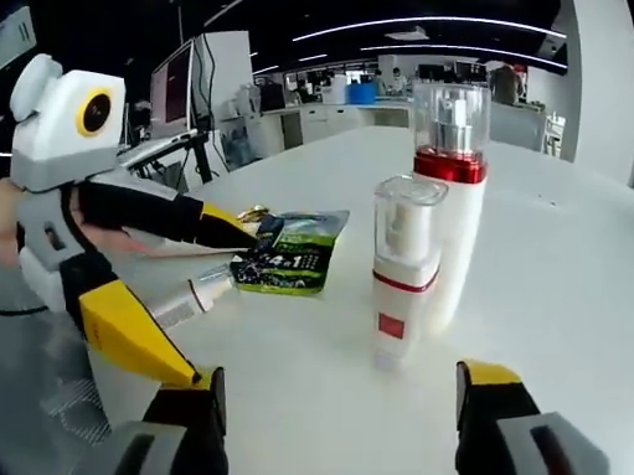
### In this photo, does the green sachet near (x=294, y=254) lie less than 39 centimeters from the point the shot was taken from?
Yep.

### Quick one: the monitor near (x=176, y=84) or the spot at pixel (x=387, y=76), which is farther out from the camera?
The spot at pixel (x=387, y=76).

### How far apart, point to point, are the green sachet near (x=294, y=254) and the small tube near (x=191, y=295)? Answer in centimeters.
Around 11.8 centimeters.

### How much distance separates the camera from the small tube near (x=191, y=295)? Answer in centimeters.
Around 20.7 centimeters.

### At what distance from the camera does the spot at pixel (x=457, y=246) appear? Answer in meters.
Around 0.126 meters.

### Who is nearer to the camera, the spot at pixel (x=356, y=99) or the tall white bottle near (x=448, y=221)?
The tall white bottle near (x=448, y=221).

